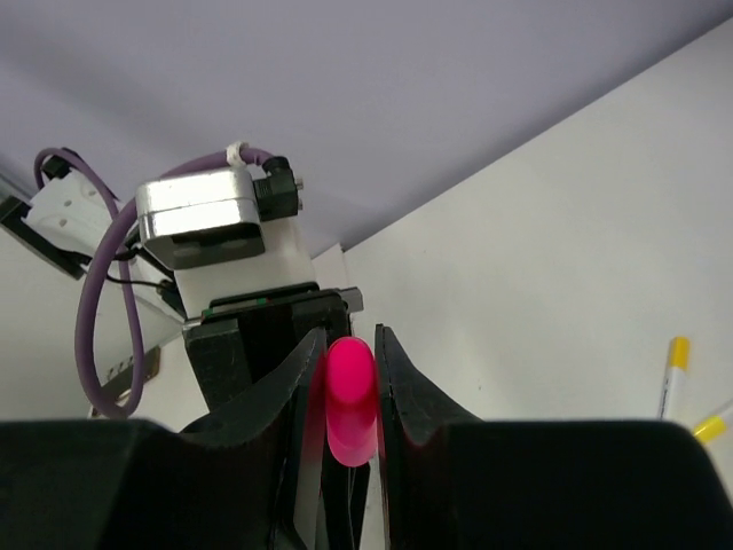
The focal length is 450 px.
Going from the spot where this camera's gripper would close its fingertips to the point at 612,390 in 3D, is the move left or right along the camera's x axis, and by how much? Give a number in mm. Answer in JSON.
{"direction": "right", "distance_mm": 219}

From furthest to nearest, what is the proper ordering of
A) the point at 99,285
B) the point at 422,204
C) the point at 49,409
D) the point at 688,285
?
the point at 49,409, the point at 422,204, the point at 688,285, the point at 99,285

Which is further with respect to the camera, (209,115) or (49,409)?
(49,409)

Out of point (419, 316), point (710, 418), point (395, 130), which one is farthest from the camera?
point (395, 130)

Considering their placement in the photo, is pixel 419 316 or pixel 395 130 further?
pixel 395 130

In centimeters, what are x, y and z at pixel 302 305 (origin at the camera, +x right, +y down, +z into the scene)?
(-2.7, 1.1, 18.8)

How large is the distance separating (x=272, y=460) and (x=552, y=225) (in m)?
0.549

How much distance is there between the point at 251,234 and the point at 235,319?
3.6 centimetres

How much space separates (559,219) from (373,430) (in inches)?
19.18

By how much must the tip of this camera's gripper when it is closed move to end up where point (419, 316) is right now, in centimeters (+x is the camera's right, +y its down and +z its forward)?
(6.9, 2.9, 42.0)

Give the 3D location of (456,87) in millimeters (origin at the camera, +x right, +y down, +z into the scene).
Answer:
(121, -264, 625)

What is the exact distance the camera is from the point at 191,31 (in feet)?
1.712

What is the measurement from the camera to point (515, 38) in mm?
591

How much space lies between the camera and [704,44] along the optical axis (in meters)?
0.593

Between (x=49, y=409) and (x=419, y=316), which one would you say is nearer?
(x=419, y=316)

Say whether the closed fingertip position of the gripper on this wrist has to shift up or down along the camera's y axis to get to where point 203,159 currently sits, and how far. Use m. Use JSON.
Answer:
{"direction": "up", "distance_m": 0.064}

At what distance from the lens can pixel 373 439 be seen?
13.1 cm

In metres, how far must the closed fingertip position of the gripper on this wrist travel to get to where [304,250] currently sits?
0.071

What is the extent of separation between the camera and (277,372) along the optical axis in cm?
10.3

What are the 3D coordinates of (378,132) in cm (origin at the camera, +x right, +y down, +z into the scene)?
(1.4, -21.1, 65.4)

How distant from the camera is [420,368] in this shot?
0.521 metres

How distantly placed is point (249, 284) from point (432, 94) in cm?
51.7

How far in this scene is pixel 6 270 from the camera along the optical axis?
0.693 m

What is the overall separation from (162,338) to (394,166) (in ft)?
1.817

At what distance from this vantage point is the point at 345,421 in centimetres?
12.5

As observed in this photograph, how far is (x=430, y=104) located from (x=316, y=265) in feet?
1.017

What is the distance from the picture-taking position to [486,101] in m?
0.643
